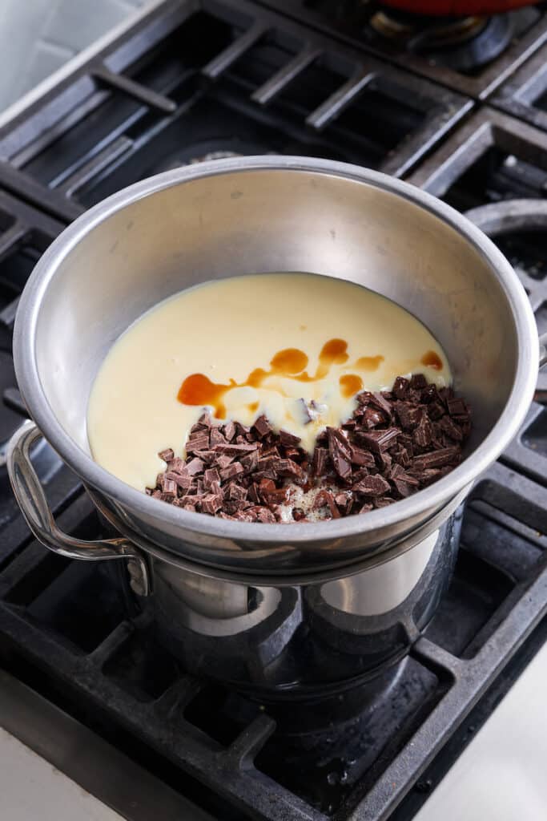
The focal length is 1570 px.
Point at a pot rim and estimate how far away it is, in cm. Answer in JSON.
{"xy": [275, 529], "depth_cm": 64.7}
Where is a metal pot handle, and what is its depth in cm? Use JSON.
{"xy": [47, 523], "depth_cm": 72.4}
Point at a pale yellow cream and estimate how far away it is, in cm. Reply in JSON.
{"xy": [245, 347], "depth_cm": 82.9}
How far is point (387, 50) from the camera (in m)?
1.054
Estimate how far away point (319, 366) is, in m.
0.819
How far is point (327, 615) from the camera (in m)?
0.725
